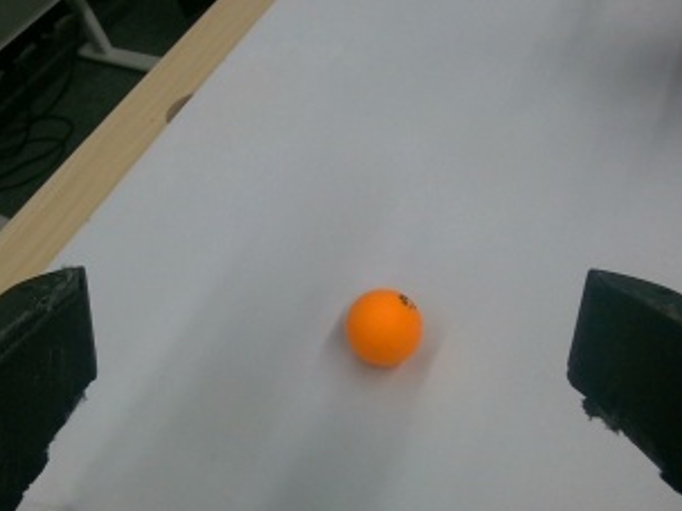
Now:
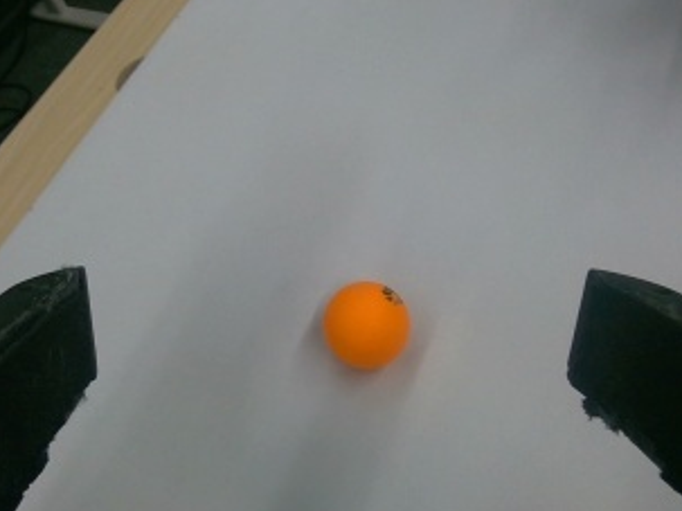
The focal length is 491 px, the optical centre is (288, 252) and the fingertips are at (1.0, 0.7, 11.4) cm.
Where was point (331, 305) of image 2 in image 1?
[353, 309]
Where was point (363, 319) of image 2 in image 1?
[381, 322]
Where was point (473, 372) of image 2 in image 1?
[480, 373]
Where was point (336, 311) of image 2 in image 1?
[357, 315]
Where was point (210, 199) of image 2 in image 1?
[246, 219]
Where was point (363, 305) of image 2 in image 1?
[381, 309]
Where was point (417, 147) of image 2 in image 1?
[434, 176]
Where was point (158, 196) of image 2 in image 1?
[200, 216]
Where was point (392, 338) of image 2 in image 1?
[406, 339]
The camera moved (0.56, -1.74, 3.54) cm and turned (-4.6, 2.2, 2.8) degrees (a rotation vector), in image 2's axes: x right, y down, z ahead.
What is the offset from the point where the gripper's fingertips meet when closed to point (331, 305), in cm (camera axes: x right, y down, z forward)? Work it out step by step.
Same point in image 1: (353, 309)
Lens distortion: small
Corrected for the turn = (353, 309) rotated by (4.6, -2.2, -2.8) degrees = (335, 266)
Shift in y = 266 − 305 = -39 px
Pixels from centre = 266 − 252 = 14 px
Depth = (focal length × move down − pixels from centre × move ahead) ÷ shift = (491 × (-1.74) − 14 × 3.54) ÷ (-39) = (-854.34 − 49.56) ÷ (-39) = -903.9 ÷ (-39) = 23.2 cm
Right of the camera = (x − centre x) × depth ÷ focal length = (331 − 288) × 23.2 ÷ 491 = 2.0 cm
Down from the camera = (y − centre y) × depth ÷ focal length = (305 − 252) × 23.2 ÷ 491 = 2.5 cm
From the fingertips = (right, down, depth) − fingertips = (2.0, 2.5, 23.2) − (1.0, 0.7, 11.4) = (1.0, 1.8, 11.8) cm
Is that point where the fingertips would close? no
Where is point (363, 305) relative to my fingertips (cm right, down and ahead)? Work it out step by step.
Same point in image 1: (381, 309)
Lens distortion: small
Corrected for the turn = (381, 309) rotated by (4.6, -2.2, -2.8) degrees = (363, 265)
Shift in y = 265 − 305 = -40 px
Pixels from centre = 265 − 252 = 13 px
Depth = (focal length × move down − pixels from centre × move ahead) ÷ shift = (491 × (-1.74) − 13 × 3.54) ÷ (-40) = (-854.34 − 46.02) ÷ (-40) = -900.36 ÷ (-40) = 22.5 cm
Right of the camera = (x − centre x) × depth ÷ focal length = (363 − 288) × 22.5 ÷ 491 = 3.4 cm
Down from the camera = (y − centre y) × depth ÷ focal length = (305 − 252) × 22.5 ÷ 491 = 2.4 cm
From the fingertips = (right, down, depth) − fingertips = (3.4, 2.4, 22.5) − (1.0, 0.7, 11.4) = (2.4, 1.7, 11.1) cm
Is that point where the fingertips would close? no
